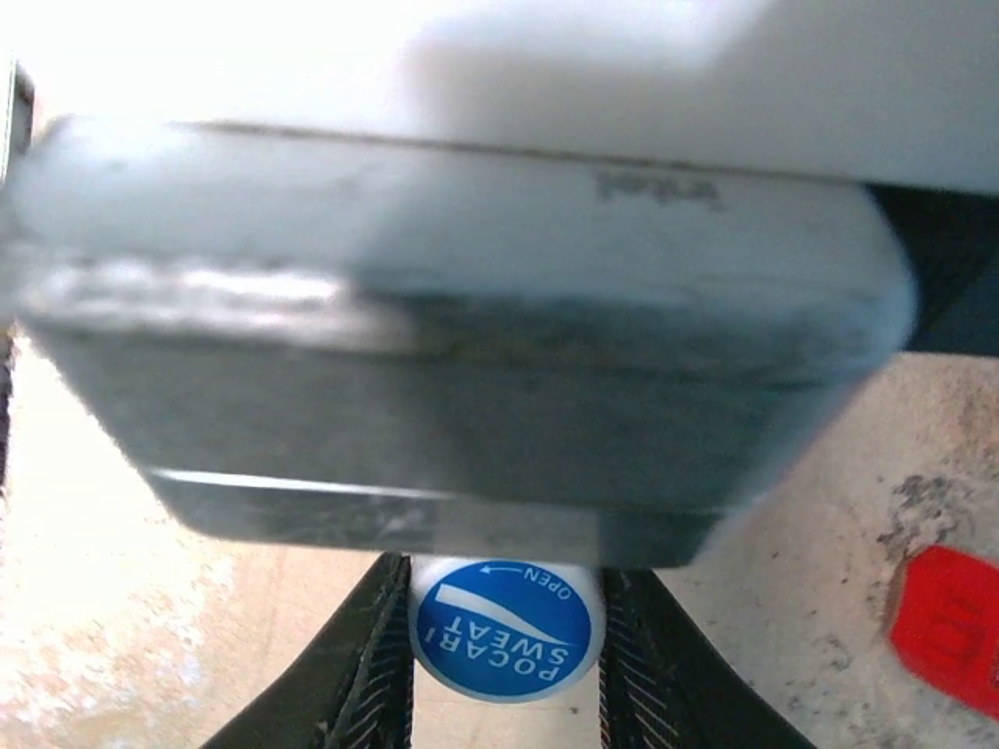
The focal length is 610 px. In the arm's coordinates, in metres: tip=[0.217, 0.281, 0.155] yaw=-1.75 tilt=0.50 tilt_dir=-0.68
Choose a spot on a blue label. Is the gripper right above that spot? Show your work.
Blue label: at (473, 623)
Going straight down, the gripper lands at: (413, 436)
Offset right in the image ≈ -0.010 m (measured in the arm's xy plane; from this camera angle, the point appears right of the landing spot)
Offset up in the image ≈ 0.005 m (measured in the arm's xy plane; from this camera angle, the point appears below the landing spot)
Image right, in the arm's axes = (cos(yaw), sin(yaw)) = (cos(-1.75), sin(-1.75)) = (-0.178, -0.984)
Image up, in the arm's axes = (-sin(yaw), cos(yaw)) = (0.984, -0.178)
Move = offset right × image right + offset up × image up = -0.010 × (-0.178, -0.984) + 0.005 × (0.984, -0.178) = (0.007, 0.009) m
Goal = tip + move = (0.217, 0.281) + (0.007, 0.009) = (0.224, 0.290) m
Distance to move = √(0.007² + 0.009²) = 0.011 m
Lined up (within 0.02 m)? 0.011 < 0.02, so yes
